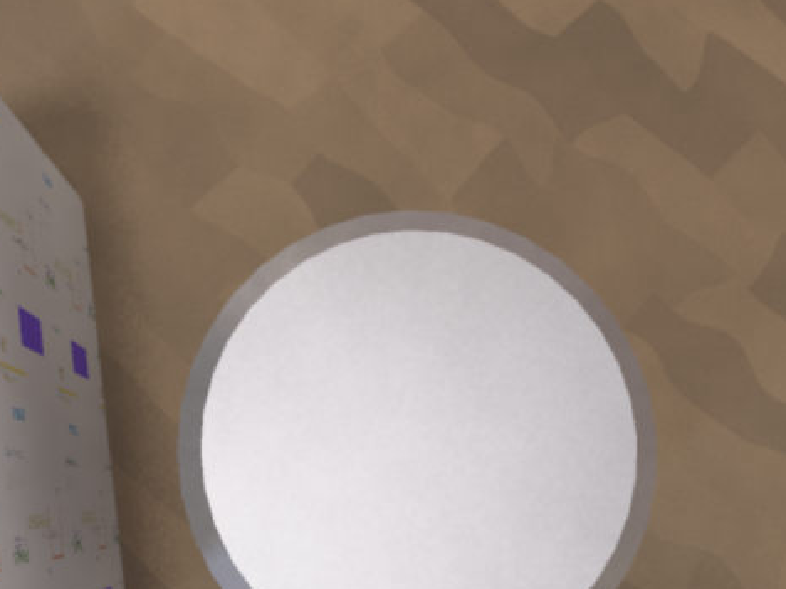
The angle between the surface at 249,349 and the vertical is 90°.
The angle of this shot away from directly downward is 9°.
